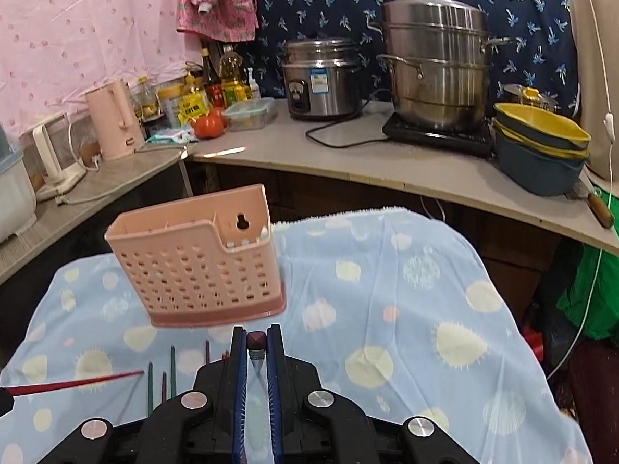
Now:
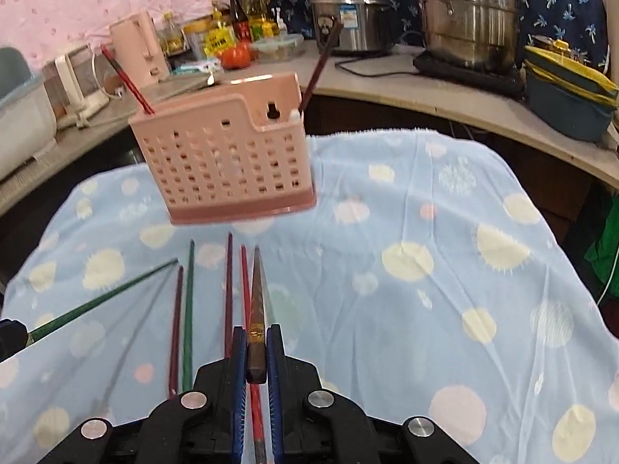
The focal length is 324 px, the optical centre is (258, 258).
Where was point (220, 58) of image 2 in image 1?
[194, 127]
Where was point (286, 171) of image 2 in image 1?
[256, 283]
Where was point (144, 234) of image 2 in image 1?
[127, 335]
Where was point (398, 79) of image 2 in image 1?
[368, 149]
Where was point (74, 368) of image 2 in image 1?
hidden
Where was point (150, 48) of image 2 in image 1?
[125, 118]
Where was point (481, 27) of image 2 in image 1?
[451, 89]
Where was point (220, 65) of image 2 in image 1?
[193, 135]
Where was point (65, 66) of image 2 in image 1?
[42, 137]
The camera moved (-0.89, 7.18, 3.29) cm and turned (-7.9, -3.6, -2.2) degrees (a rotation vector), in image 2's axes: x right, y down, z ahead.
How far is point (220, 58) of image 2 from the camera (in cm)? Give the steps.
Match in image 1: (194, 127)
Lens distortion: too large to triangulate
Depth ≈ 86.5 cm
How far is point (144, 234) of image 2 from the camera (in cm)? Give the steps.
Match in image 1: (127, 335)
Lens distortion: too large to triangulate
Depth ≈ 39.2 cm
